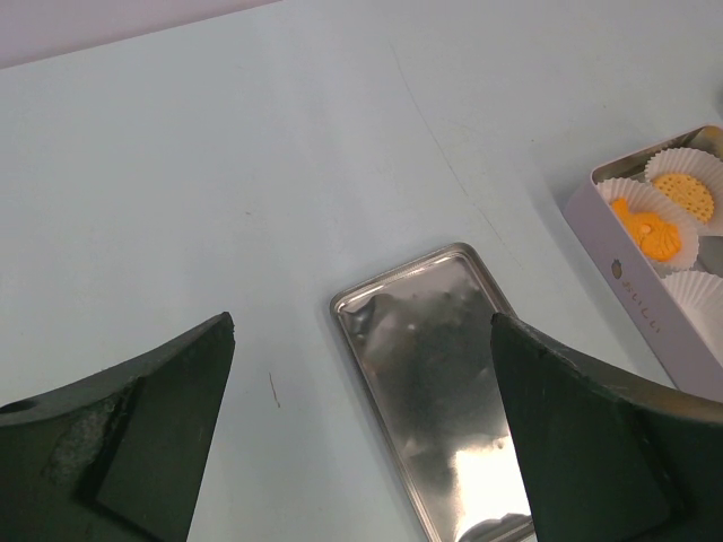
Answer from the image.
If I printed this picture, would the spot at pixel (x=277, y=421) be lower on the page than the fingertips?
yes
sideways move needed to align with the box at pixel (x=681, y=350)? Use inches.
right 8.3
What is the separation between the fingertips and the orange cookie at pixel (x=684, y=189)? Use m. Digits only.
0.329
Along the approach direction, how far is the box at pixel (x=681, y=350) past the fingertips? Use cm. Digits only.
6.3
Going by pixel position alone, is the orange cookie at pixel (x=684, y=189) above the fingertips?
yes
